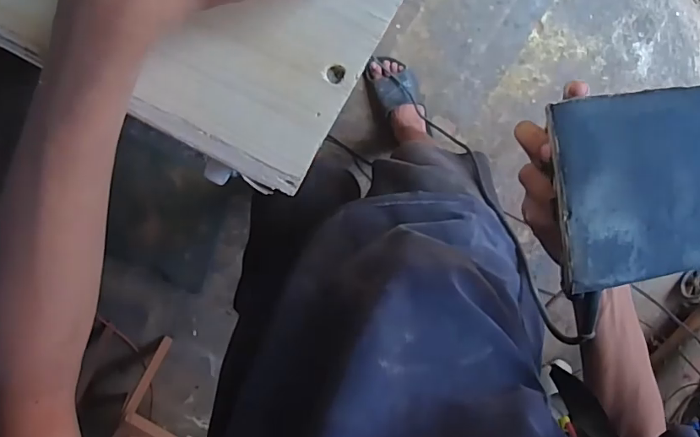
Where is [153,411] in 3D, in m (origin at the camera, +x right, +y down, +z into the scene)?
(-0.801, 0.795, 1.913)

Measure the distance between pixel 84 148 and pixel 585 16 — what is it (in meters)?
1.350

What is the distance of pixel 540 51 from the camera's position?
1.256 meters

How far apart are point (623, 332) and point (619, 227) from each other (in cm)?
17.9

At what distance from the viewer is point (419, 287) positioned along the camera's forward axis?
397 mm

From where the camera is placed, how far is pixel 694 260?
25.4 cm

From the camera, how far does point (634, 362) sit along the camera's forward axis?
0.384m

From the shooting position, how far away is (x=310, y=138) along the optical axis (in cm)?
21.8

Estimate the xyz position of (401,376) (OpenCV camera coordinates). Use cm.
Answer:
(3.4, 10.5, 33.5)

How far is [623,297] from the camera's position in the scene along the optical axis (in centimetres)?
39.0

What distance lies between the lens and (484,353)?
38.5 cm

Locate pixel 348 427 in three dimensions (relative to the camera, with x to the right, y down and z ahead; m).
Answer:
(-0.001, 0.121, 0.283)

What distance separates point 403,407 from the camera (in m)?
0.321

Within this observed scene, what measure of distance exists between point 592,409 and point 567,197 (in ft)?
0.585

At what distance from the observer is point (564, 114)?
248 millimetres
